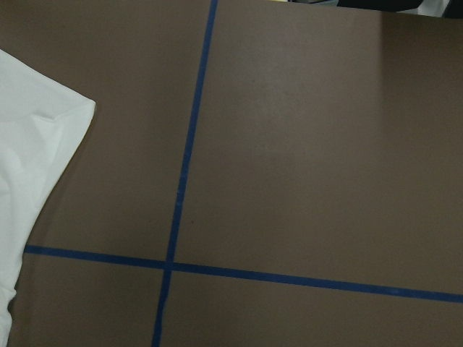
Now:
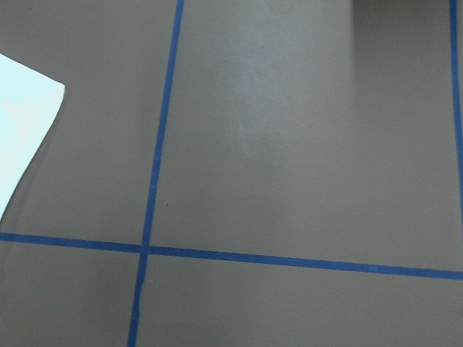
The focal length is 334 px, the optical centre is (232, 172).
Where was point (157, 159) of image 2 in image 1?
[183, 176]
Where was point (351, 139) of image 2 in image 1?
[378, 162]
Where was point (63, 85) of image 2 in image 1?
[94, 102]
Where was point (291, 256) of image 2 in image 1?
[314, 278]
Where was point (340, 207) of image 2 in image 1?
[365, 231]
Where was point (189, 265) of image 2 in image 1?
[212, 284]
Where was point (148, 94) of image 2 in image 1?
[176, 112]
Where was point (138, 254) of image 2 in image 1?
[162, 271]
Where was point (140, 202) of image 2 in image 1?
[166, 219]
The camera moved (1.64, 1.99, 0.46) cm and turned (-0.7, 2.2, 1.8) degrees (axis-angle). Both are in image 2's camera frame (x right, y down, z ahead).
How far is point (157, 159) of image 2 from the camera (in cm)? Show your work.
Match in image 1: (183, 176)
Lens distortion: small
With the camera's turn undone = (183, 176) rotated by (0.7, -2.2, -1.8) degrees = (170, 174)
Disparity in y = 174 - 159 = 15 px
Pixels from centre = 174 - 172 = 2 px
Depth = (focal length × move down - pixels from centre × move ahead) / disparity = (334 × 1.99 - 2 × 0.46) / 15 = (664.66 - 0.92) / 15 = 663.74 / 15 = 44.2 cm
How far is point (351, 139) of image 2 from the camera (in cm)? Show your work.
Match in image 1: (378, 162)
Lens distortion: small
With the camera's turn undone = (378, 162) rotated by (0.7, -2.2, -1.8) degrees = (363, 154)
Disparity in y = 154 - 139 = 15 px
Pixels from centre = 154 - 172 = -18 px
Depth = (focal length × move down - pixels from centre × move ahead) / disparity = (334 × 1.99 - (-18) × 0.46) / 15 = (664.66 - (-8.28)) / 15 = 672.94 / 15 = 44.9 cm
